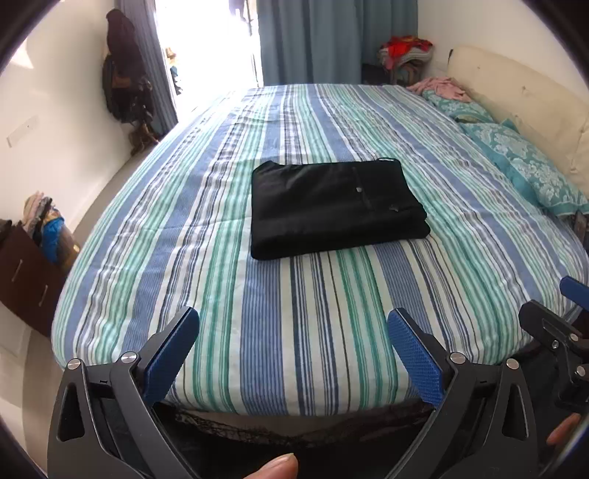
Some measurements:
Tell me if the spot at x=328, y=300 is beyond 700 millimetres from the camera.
nope
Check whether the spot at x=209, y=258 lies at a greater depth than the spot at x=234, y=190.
nope
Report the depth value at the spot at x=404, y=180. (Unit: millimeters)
391 millimetres
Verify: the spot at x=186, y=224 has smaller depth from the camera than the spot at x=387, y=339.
nope
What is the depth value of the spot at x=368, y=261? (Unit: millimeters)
330 millimetres
